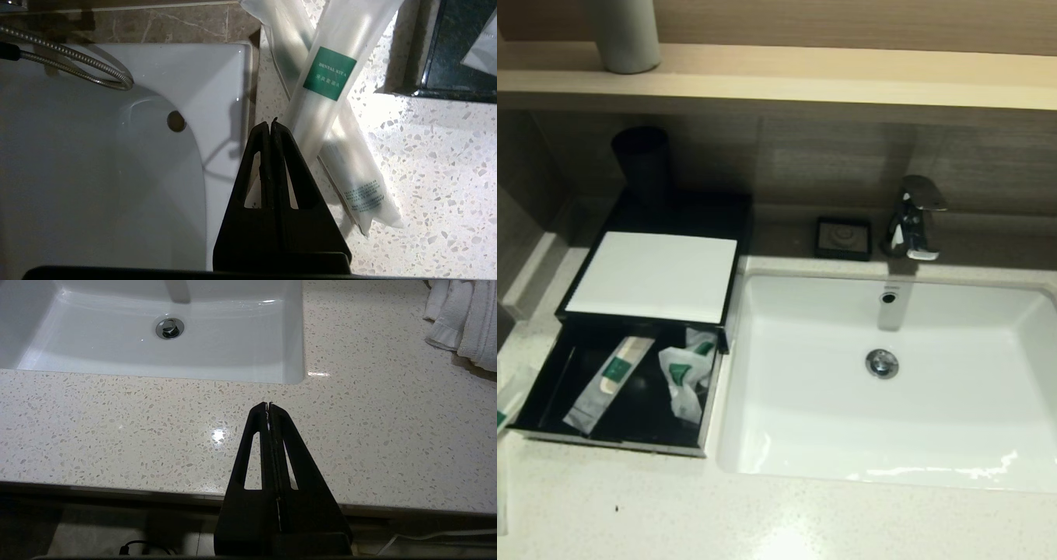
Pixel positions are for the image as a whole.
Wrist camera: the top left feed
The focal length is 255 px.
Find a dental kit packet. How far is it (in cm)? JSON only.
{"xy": [329, 73], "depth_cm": 17.0}
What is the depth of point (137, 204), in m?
1.028
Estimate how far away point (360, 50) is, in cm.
16.9
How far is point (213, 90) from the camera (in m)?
0.478
